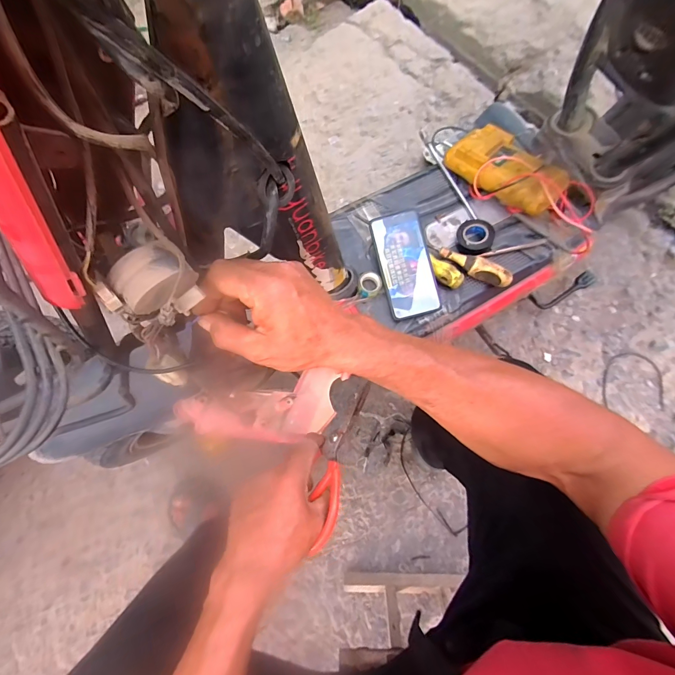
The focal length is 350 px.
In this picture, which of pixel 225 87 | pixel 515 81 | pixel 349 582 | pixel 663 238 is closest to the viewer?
pixel 225 87

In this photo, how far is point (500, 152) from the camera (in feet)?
1.911

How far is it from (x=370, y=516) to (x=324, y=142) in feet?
3.555

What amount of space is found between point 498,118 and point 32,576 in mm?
1699

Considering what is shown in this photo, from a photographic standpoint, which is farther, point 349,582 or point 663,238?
point 663,238

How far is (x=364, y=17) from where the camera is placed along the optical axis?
1243 mm

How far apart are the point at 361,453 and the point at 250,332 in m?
0.630

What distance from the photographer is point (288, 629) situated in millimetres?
734

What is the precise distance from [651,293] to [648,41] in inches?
31.20

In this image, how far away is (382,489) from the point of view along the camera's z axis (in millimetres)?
814

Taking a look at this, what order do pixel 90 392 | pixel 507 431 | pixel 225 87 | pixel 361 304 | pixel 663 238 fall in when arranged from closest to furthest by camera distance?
pixel 225 87
pixel 90 392
pixel 507 431
pixel 361 304
pixel 663 238

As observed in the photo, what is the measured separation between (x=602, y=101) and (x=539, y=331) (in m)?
0.834

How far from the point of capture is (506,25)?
1230mm

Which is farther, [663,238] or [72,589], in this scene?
[663,238]

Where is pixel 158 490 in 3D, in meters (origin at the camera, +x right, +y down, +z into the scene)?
(-0.411, 0.351, 0.803)

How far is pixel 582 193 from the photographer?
2.006 feet

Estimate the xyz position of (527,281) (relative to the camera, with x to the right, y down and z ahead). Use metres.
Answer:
(0.327, -0.096, 0.602)

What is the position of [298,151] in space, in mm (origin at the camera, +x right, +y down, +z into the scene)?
(-29, -136, 255)

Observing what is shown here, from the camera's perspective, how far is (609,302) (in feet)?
3.156

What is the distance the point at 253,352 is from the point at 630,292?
1.115 m

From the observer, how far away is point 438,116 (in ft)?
3.747

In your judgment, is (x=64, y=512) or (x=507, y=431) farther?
(x=64, y=512)

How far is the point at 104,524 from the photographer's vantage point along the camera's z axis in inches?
31.12
